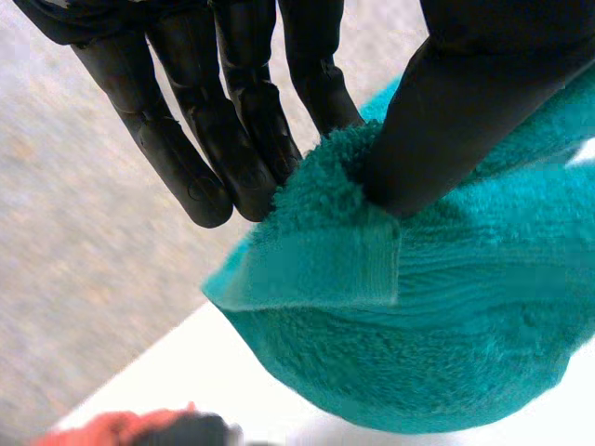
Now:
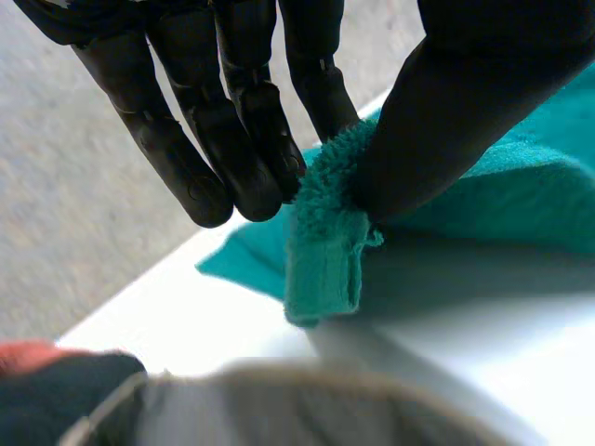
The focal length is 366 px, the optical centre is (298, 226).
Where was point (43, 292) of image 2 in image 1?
[110, 338]
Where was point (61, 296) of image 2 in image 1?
[123, 341]
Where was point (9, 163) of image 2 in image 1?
[92, 245]
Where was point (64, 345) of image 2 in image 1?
[127, 380]
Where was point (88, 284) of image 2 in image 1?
[143, 331]
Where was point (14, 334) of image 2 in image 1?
[88, 371]
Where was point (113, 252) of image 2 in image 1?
[163, 306]
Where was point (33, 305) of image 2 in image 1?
[102, 348]
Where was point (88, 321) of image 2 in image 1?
[143, 360]
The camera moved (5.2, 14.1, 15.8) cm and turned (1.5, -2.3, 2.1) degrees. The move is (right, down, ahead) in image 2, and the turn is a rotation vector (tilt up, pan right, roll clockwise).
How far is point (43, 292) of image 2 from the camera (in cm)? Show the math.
In image 1: (110, 338)
Lens distortion: small
With the camera's turn undone = (110, 338) rotated by (-1.5, 2.3, -2.1) degrees = (131, 353)
Parallax in x = 131 − 43 = 88 px
Pixels from centre = 131 − 298 = -167 px
Depth = (focal length × move right − pixels from centre × move ahead) ÷ parallax = (366 × 5.2 − (-167) × 15.8) ÷ 88 = (1903.2 − (-2638.6)) ÷ 88 = 4541.8 ÷ 88 = 51.6 cm
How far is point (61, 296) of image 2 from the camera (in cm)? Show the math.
In image 1: (123, 341)
Lens distortion: small
With the camera's turn undone = (123, 341) rotated by (-1.5, 2.3, -2.1) degrees = (144, 355)
Parallax in x = 144 − 61 = 83 px
Pixels from centre = 144 − 298 = -154 px
Depth = (focal length × move right − pixels from centre × move ahead) ÷ parallax = (366 × 5.2 − (-154) × 15.8) ÷ 83 = (1903.2 − (-2433.2)) ÷ 83 = 4336.4 ÷ 83 = 52.2 cm
